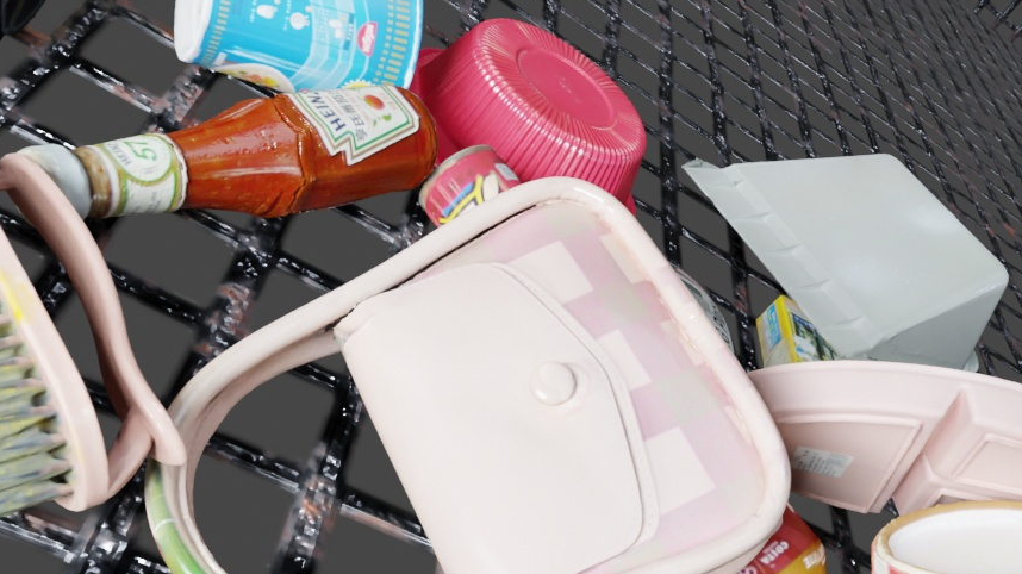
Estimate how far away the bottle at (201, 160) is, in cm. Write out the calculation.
Edges: (63, 195), (435, 128)
Physical size ≈ 17.7 cm
Size in the image = √((435 − 63)² + (195 − 128)²) = 378 px
Focal length ≈ 1090 px
Depth = focal length × physical size / size in the image = 1090 × 17.7 / 378 = 51.0 cm
